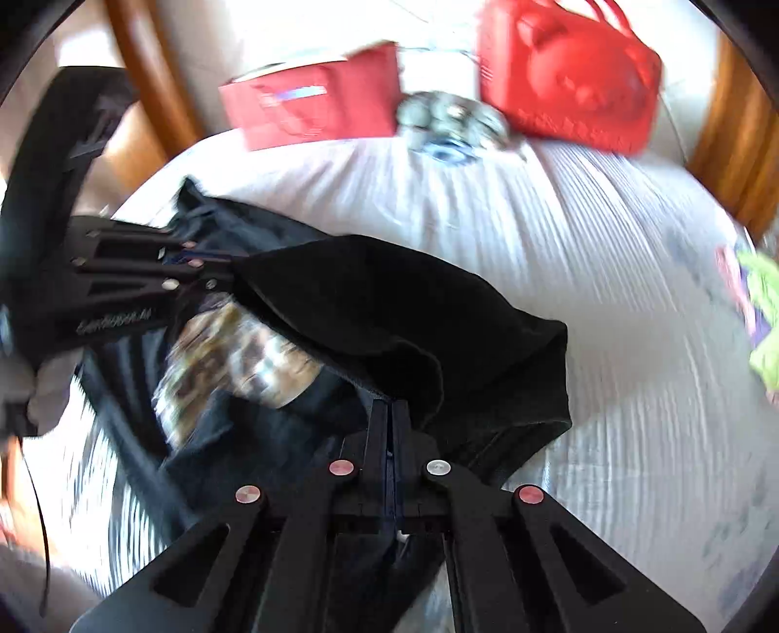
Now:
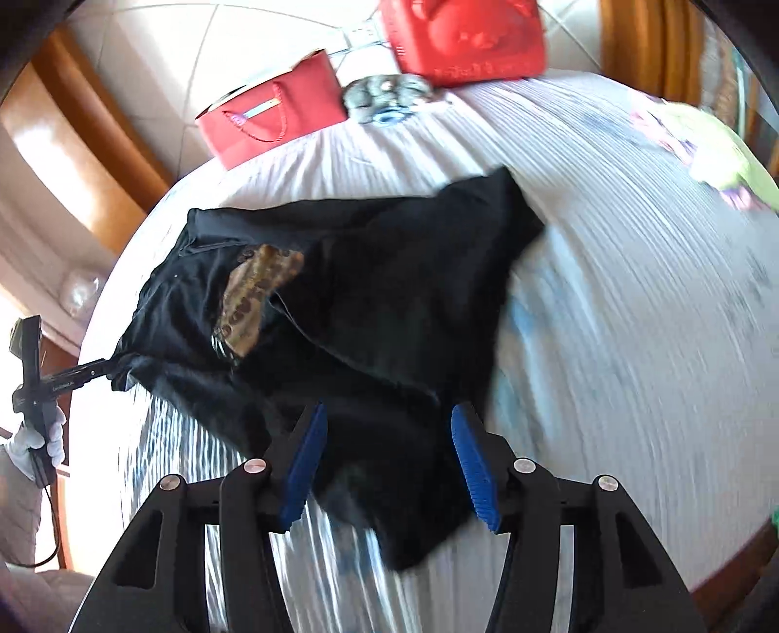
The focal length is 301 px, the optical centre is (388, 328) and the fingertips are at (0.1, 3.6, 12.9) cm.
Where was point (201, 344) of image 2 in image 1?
[145, 395]
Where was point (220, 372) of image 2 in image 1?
[153, 454]
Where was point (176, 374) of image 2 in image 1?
[116, 422]
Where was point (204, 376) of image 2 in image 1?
[138, 446]
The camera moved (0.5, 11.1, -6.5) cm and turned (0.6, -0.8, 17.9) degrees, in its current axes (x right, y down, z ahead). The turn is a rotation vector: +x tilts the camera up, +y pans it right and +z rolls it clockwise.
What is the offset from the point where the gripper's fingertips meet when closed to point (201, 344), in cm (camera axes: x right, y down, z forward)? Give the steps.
Match in image 1: (145, 395)
Lens distortion: too large to triangulate
Depth by eye: about 27.0 cm
Right of the camera: about -19.5 cm
Down from the camera: about 1.7 cm
From the fingertips = (right, down, depth) - fingertips = (-19.5, 1.7, 27.0) - (0.1, 3.6, 12.9) = (-19.6, -1.9, 14.1) cm
Would the fingertips close on that exact spot? no
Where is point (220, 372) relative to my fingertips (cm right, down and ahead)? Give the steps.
Match in image 1: (153, 454)
Lens distortion: too large to triangulate
Depth by eye: about 23.8 cm
Right of the camera: about -15.1 cm
Down from the camera: about 4.0 cm
From the fingertips = (right, down, depth) - fingertips = (-15.1, 4.0, 23.8) - (0.1, 3.6, 12.9) = (-15.2, 0.4, 10.9) cm
Would the fingertips close on that exact spot? no
